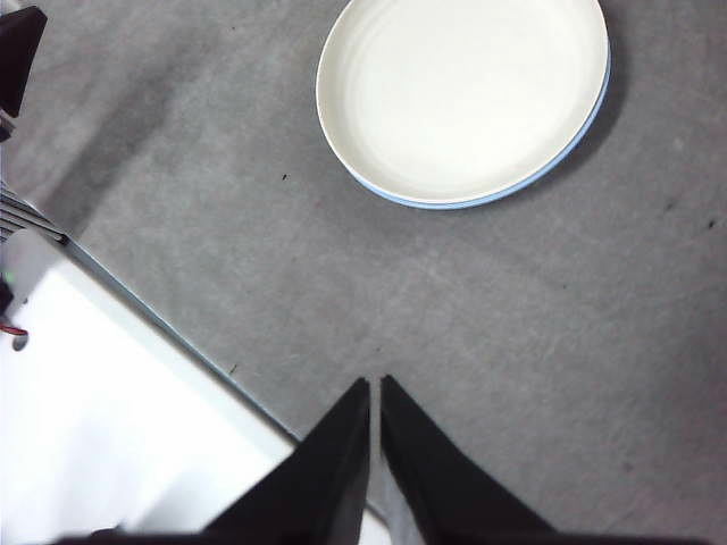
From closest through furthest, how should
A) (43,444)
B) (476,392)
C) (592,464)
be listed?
(592,464) < (476,392) < (43,444)

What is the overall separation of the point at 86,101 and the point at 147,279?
23.1 centimetres

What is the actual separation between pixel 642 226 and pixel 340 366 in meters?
0.21

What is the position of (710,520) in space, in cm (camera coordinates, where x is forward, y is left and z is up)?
(26.4, -17.5, -12.9)

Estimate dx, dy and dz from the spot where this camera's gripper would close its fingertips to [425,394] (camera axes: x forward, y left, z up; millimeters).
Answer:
(208, -33, -50)

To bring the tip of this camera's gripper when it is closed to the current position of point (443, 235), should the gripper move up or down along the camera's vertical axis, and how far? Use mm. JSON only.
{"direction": "up", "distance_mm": 55}

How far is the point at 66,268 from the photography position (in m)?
0.47

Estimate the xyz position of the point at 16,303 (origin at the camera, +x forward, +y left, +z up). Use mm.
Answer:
(478, 331, -31)

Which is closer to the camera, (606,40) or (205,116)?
(606,40)

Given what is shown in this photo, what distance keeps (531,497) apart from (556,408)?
0.05 meters

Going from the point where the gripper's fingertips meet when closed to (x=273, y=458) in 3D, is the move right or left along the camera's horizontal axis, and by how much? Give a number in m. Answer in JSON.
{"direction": "left", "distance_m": 0.069}

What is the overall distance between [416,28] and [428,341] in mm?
248

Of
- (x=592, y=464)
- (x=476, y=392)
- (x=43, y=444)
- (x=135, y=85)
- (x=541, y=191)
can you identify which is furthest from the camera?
(x=135, y=85)

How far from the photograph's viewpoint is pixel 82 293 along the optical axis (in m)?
0.45

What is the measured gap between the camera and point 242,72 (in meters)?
0.47

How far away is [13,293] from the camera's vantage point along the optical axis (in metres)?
0.48

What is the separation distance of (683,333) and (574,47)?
200 mm

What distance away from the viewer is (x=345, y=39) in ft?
1.31

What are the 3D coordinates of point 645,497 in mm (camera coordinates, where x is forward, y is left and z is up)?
(276, -147, -122)

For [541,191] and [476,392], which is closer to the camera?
[476,392]

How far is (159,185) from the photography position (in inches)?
18.24

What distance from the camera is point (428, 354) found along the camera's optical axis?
0.34 metres

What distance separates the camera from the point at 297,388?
1.186ft

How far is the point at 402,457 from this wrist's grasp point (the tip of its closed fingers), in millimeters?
37

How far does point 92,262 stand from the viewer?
1.540ft

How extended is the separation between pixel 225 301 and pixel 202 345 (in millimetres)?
38

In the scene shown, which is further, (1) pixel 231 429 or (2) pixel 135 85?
(2) pixel 135 85
